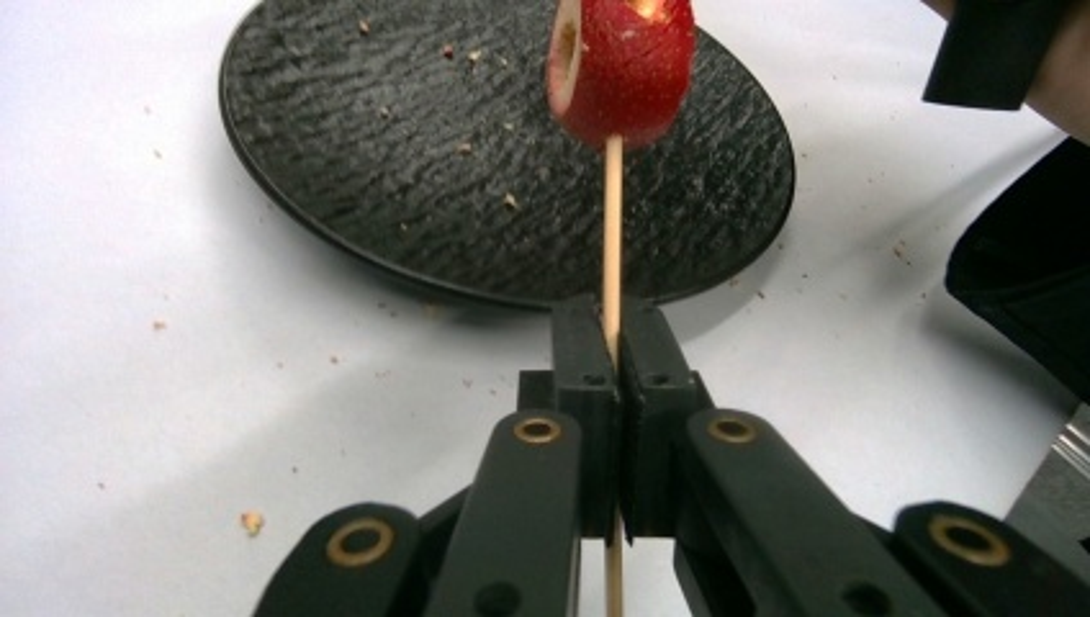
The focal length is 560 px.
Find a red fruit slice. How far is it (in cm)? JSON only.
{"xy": [623, 44], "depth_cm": 9.1}
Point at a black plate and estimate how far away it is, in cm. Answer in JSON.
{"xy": [353, 109], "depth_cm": 19.6}
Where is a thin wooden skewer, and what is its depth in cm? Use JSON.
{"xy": [615, 145], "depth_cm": 9.8}
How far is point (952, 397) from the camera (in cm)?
18.9
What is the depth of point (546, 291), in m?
0.15
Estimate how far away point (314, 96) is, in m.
0.19
